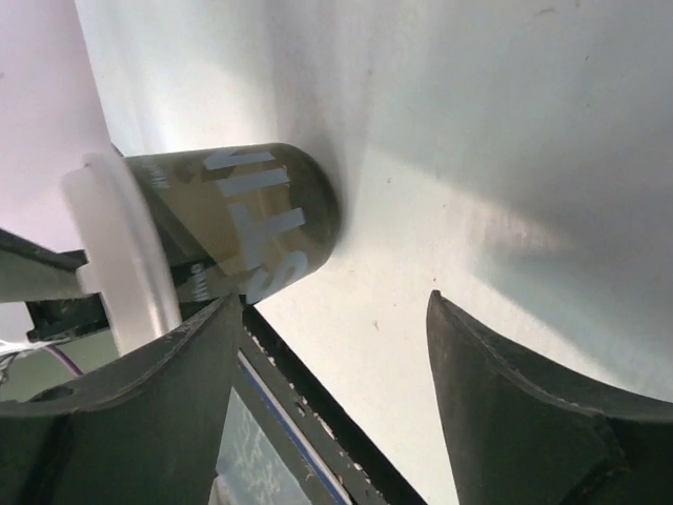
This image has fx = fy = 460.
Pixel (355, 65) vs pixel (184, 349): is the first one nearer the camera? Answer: No.
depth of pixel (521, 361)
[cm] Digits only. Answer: 9
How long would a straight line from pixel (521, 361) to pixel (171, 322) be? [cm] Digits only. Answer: 11
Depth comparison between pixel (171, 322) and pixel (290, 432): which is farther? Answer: pixel (290, 432)
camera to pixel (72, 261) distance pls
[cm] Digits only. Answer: 17
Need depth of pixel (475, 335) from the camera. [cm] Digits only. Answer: 11
